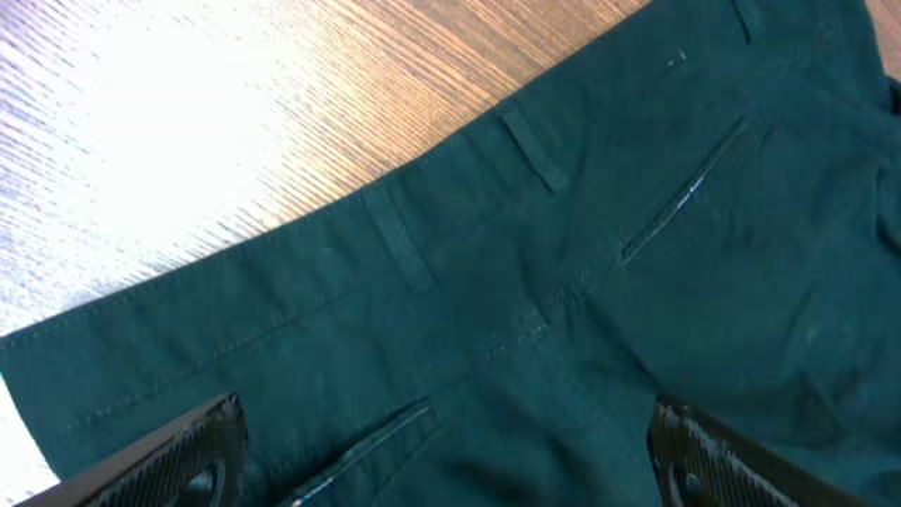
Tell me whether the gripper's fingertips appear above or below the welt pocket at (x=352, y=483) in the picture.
Above
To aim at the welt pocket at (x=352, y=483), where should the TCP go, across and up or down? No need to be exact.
Left: 2 inches, down: 4 inches
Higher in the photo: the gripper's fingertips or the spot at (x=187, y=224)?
The spot at (x=187, y=224)
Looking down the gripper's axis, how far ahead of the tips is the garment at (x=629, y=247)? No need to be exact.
6 inches
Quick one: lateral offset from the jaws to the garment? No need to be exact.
Right: 4 inches
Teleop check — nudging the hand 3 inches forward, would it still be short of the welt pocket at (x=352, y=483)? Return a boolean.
False
